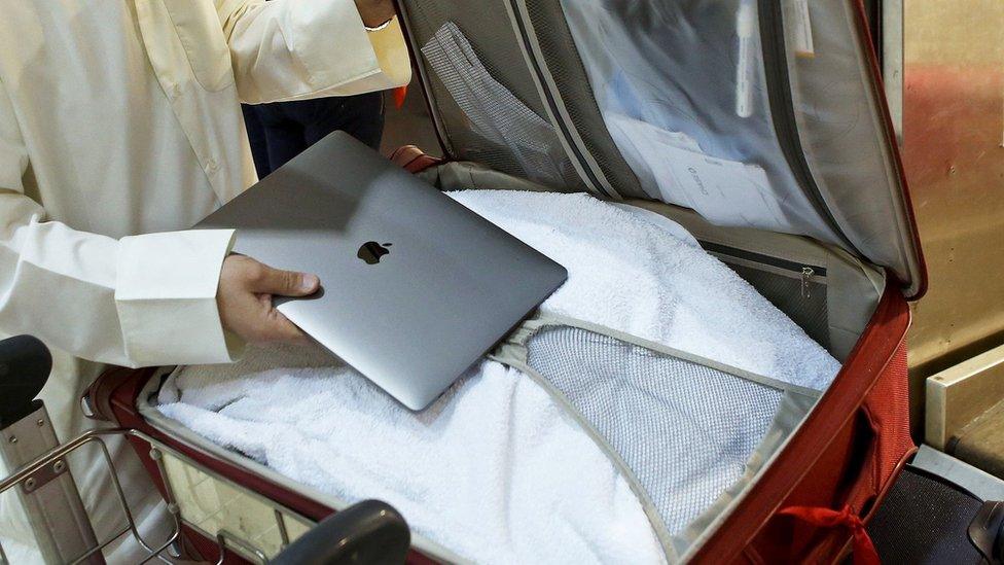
(1) Depth to the laptop lid, please. [millimetres] No need to be exact. Don't use digits.
Solution: One thousand two hundred three millimetres
(2) Across, is the shirt cuff at [174, 297] bigger than 200 millimetres? (Y/N)
Solution: N
(3) Estimate the distance from the camera to the shirt cuff at [174, 297]. [millimetres] No need to be exact. Don't use digits.
Solution: One thousand one hundred twenty-nine millimetres
(4) Give the true size of the laptop lid along its longest axis. [millimetres] No need to be exact. Don't use digits.
Solution: Three hundred one millimetres
